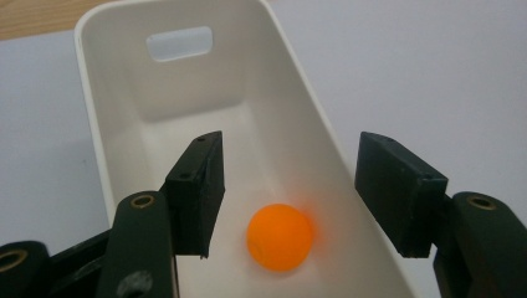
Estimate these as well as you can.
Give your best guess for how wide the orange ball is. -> Approx. 44 millimetres.
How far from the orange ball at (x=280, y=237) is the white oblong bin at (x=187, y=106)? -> Approx. 122 millimetres.
